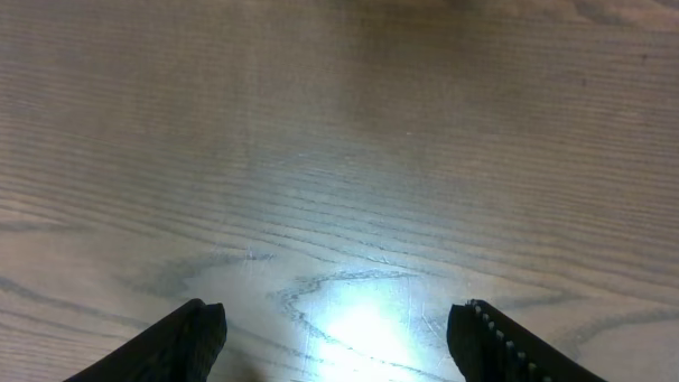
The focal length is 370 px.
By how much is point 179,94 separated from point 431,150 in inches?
7.04

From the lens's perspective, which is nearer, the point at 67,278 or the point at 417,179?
the point at 417,179

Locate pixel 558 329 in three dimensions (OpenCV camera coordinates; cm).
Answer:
(15.7, 10.0, 25.9)

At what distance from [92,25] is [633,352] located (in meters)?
0.446

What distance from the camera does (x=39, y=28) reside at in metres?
0.254

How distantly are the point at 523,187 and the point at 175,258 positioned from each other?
0.837 feet

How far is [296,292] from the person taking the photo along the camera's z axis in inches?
10.58

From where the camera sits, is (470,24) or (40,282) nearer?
(470,24)

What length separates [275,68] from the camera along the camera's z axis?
0.809 feet

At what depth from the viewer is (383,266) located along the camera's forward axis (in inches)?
10.28

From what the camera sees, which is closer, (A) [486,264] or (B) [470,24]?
(B) [470,24]

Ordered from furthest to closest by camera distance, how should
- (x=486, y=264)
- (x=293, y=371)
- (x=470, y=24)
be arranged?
(x=293, y=371)
(x=486, y=264)
(x=470, y=24)

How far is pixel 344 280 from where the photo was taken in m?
0.265

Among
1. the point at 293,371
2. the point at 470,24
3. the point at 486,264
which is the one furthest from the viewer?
the point at 293,371

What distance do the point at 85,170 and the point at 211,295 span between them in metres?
0.131

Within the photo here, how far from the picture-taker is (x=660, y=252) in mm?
246

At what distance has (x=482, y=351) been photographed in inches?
3.30

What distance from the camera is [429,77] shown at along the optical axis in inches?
9.46

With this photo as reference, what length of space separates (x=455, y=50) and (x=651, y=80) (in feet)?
0.411

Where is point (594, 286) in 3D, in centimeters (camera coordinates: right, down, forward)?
(17.8, 6.7, 25.2)

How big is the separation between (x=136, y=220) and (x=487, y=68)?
270 mm

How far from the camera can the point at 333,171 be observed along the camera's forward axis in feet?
0.833

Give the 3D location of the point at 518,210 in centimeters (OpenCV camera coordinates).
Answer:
(12.2, 1.3, 24.9)
